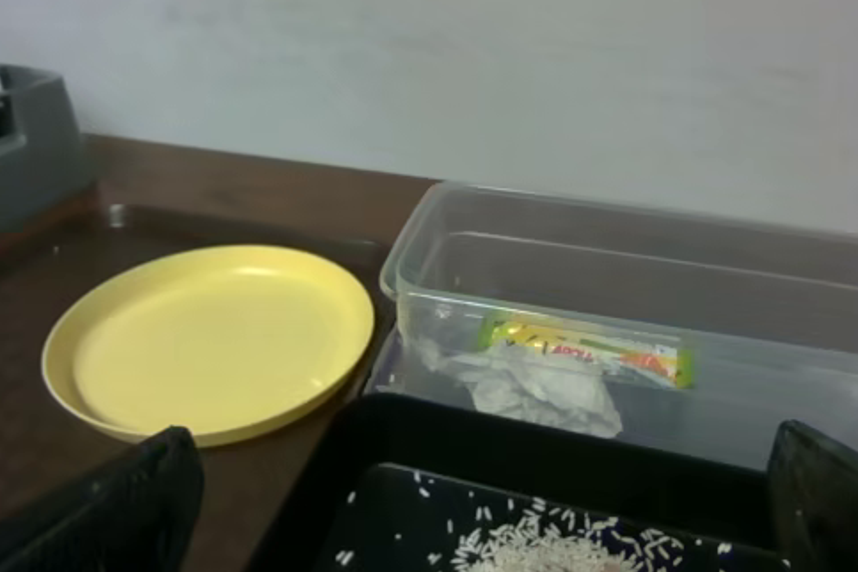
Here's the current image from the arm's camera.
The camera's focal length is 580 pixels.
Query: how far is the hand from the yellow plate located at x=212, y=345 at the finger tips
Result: Roughly 12.3 inches
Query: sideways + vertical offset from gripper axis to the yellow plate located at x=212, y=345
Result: Left: 6.5 inches / down: 4.9 inches
